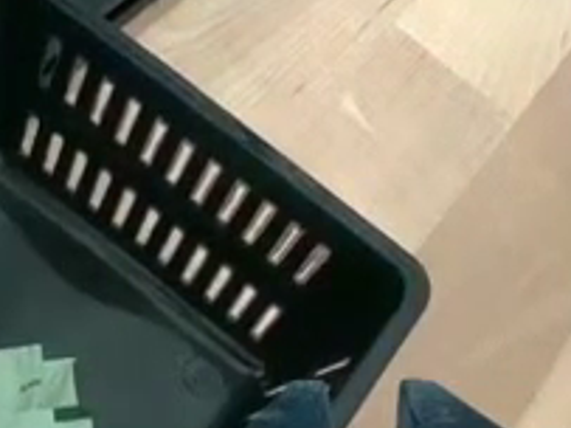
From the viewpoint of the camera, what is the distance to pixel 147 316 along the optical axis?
21.1 cm

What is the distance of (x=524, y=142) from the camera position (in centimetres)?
27.5

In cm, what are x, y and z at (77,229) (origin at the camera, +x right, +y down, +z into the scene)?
(-4.9, 0.4, 21.4)

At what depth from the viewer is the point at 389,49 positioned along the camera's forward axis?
27.6cm

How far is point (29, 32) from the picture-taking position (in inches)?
7.39

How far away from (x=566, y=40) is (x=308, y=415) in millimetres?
239

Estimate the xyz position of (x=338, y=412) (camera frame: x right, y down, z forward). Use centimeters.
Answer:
(0.9, 3.5, 15.9)

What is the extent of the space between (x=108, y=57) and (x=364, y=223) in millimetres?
61

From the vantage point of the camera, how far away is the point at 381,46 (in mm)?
275

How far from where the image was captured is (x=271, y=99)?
0.833ft

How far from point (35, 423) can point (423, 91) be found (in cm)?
15.1

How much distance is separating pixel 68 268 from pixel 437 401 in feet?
0.429

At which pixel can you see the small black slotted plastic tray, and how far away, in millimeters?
(187, 215), 198 millimeters

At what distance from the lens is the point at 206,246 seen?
7.88 inches

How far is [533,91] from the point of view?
0.286 m
